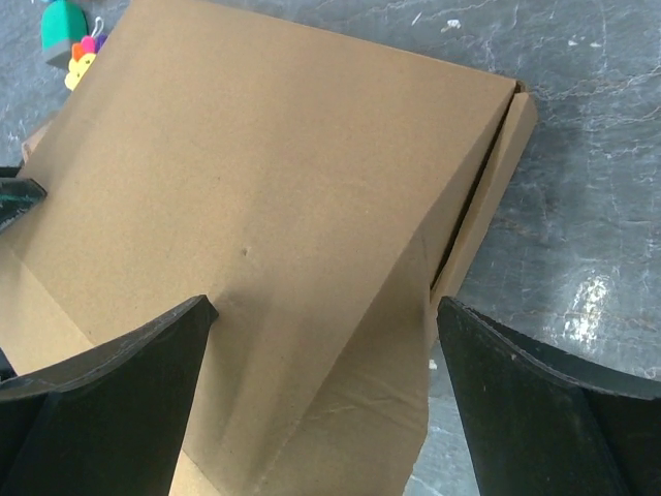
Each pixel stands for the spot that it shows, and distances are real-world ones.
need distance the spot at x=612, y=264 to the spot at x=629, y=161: 0.051 meters
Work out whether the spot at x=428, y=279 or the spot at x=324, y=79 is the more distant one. the spot at x=324, y=79
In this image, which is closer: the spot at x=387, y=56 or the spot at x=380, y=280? the spot at x=380, y=280
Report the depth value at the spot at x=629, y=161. 0.198 meters
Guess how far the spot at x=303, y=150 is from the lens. 0.165 meters
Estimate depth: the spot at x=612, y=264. 0.203 meters
